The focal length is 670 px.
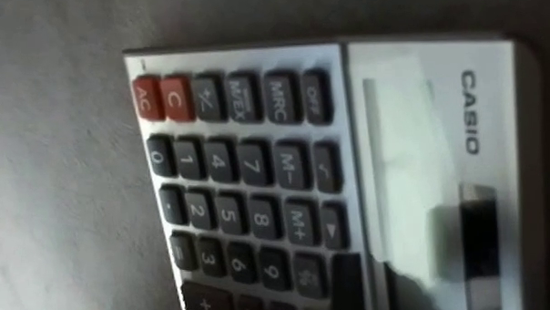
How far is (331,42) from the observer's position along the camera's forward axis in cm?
17.0

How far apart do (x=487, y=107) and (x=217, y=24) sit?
99 mm

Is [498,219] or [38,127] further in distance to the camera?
[38,127]

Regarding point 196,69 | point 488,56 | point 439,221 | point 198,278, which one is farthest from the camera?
point 198,278

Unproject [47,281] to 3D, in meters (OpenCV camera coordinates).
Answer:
(-0.108, 0.061, 0.328)

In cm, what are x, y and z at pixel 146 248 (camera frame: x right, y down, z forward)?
(-5.1, 3.8, 27.1)

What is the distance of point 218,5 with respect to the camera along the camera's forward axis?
0.689 ft

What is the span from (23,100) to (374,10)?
0.172 meters

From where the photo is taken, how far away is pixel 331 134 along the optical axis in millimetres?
179

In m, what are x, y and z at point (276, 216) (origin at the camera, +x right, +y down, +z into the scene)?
(0.001, 0.019, 0.202)

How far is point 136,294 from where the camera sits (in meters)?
0.286

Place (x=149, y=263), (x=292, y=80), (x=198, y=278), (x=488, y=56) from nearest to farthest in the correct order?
(x=488, y=56) → (x=292, y=80) → (x=198, y=278) → (x=149, y=263)

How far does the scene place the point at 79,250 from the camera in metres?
0.302

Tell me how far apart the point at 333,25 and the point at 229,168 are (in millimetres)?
53

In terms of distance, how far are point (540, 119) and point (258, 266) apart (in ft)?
0.352

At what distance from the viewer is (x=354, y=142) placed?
17.4 cm

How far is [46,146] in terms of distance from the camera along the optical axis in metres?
0.291

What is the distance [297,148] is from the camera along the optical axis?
0.186 m

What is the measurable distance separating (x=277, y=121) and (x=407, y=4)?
0.047 meters

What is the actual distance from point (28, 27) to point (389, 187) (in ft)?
0.554

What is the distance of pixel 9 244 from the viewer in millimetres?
339

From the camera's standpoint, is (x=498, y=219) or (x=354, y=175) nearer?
(x=498, y=219)

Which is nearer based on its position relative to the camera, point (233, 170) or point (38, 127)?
point (233, 170)
